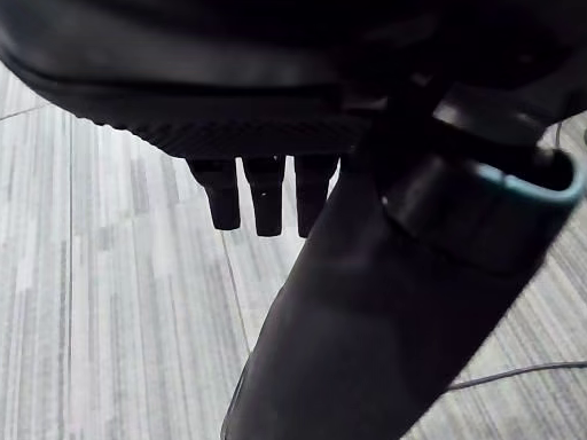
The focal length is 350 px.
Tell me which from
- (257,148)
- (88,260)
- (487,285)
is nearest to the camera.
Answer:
(487,285)

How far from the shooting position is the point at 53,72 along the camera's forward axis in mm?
54

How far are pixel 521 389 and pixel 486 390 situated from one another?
1.84 inches

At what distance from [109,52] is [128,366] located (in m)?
0.641

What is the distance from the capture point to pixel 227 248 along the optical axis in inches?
26.08

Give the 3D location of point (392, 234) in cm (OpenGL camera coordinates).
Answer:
(1.5, -0.2, -5.3)

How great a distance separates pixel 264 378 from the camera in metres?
0.087

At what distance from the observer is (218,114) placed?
63 mm

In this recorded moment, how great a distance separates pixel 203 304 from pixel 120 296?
0.167 metres

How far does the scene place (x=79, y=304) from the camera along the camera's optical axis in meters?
0.652

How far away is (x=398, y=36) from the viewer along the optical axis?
0.048 m

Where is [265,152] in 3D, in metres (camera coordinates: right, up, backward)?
(-0.006, 0.015, -0.079)

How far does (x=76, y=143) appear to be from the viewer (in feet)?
2.900

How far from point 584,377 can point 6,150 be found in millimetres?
1297

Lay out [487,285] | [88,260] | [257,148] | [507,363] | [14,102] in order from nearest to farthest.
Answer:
[487,285] < [257,148] < [507,363] < [88,260] < [14,102]

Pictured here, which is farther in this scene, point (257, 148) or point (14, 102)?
point (14, 102)

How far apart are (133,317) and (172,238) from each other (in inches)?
6.47

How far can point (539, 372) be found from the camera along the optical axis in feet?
1.597

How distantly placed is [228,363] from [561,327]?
1.690 feet

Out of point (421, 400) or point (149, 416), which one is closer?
point (421, 400)

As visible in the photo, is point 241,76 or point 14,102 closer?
point 241,76

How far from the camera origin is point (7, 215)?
2.620ft

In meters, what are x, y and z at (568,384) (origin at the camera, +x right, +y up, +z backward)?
(0.388, -0.233, -0.475)
